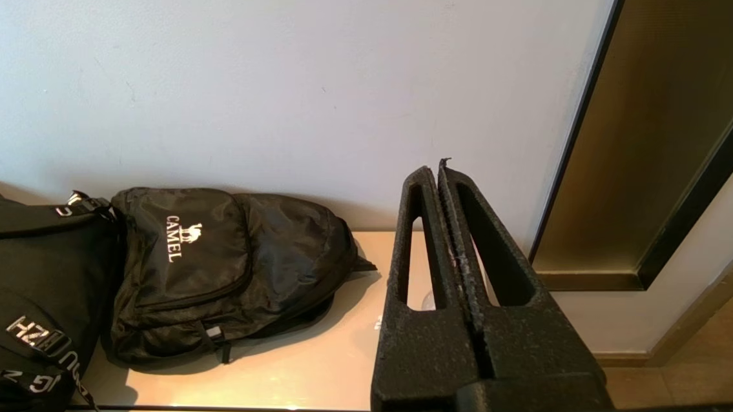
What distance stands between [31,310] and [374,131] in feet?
1.832

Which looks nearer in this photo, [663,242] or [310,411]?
[310,411]

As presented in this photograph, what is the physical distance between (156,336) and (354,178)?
1.382ft

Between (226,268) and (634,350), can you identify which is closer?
(226,268)

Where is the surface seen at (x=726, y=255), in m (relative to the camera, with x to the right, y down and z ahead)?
(0.915, 0.127, 1.016)

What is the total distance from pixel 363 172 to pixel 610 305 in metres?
0.931

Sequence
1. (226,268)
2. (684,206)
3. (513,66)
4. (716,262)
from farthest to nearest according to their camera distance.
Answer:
(716,262) → (684,206) → (226,268) → (513,66)

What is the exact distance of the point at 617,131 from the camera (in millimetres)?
690

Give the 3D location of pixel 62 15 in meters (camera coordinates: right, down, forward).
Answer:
(-0.424, -0.267, 0.582)

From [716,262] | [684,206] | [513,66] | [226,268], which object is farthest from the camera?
[716,262]

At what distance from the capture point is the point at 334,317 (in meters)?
0.737

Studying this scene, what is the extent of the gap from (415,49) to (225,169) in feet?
1.366

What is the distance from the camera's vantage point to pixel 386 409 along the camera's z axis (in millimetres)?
70

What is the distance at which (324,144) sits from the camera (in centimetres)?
72.7

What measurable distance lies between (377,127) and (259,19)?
0.242 m

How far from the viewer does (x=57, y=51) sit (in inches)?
24.57

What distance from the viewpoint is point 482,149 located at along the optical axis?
2.360ft

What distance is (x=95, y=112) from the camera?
705 millimetres

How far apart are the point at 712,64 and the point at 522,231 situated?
1.425 feet

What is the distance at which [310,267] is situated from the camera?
0.693 m

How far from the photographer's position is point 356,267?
75.1cm

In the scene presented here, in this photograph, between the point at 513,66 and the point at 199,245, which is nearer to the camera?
the point at 513,66

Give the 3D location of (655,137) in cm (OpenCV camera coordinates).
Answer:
(50.9, -12.0, 70.6)
